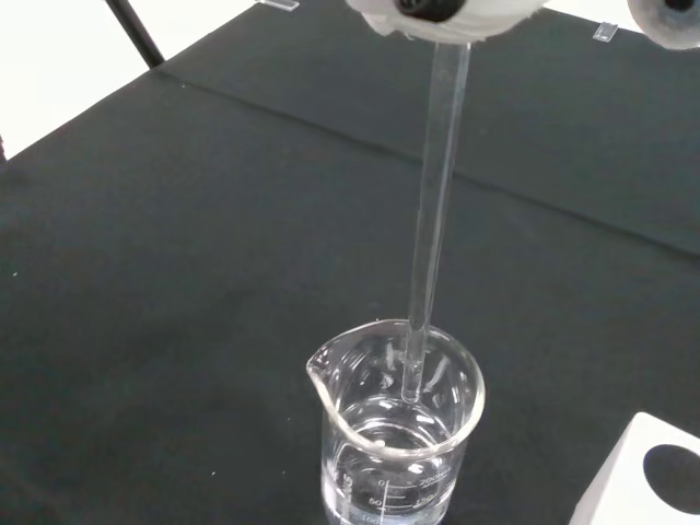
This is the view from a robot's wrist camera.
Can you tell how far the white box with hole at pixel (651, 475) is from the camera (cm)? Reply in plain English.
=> The white box with hole at pixel (651, 475) has a depth from the camera of 26.8 centimeters.
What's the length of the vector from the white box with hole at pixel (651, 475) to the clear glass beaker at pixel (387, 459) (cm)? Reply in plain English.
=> The estimated distance from the clear glass beaker at pixel (387, 459) to the white box with hole at pixel (651, 475) is 10.5 centimeters.
